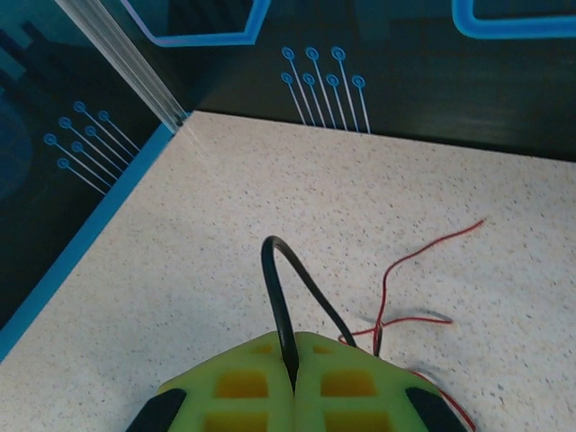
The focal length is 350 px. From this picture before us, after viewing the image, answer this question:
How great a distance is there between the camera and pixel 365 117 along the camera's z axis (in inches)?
19.00

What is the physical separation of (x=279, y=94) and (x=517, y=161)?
0.330 meters

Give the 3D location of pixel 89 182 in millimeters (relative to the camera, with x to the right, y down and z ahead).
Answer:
(-366, -68, 640)

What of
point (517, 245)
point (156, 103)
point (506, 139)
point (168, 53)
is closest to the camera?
point (517, 245)

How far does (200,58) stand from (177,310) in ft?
1.264

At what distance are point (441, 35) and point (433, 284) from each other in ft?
0.813

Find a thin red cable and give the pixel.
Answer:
(420, 252)

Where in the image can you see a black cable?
[273,280]

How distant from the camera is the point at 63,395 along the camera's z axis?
0.455 m

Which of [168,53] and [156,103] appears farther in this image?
[156,103]

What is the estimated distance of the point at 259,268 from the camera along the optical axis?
1.476ft

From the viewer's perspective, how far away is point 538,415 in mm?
281

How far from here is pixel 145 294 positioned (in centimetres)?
49.5

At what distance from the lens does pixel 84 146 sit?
0.617 m

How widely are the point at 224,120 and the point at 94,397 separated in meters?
0.472

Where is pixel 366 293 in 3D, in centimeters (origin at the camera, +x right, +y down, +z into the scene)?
(8.4, 8.1, 38.3)

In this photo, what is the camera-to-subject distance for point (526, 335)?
311 mm

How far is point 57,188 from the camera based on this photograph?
1.959ft
